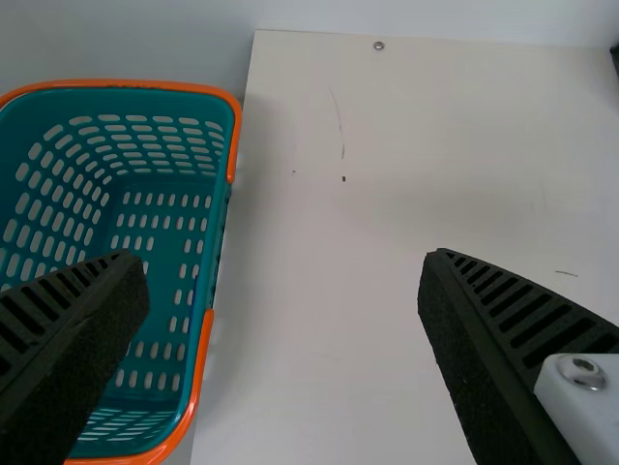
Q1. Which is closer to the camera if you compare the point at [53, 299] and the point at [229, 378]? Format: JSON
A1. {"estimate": "point at [53, 299]"}

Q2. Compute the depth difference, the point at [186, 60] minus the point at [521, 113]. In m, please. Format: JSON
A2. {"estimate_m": 0.108}

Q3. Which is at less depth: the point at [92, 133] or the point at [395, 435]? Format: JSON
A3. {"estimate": "point at [395, 435]"}

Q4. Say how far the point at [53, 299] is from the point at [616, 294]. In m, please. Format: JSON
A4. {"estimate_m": 0.490}

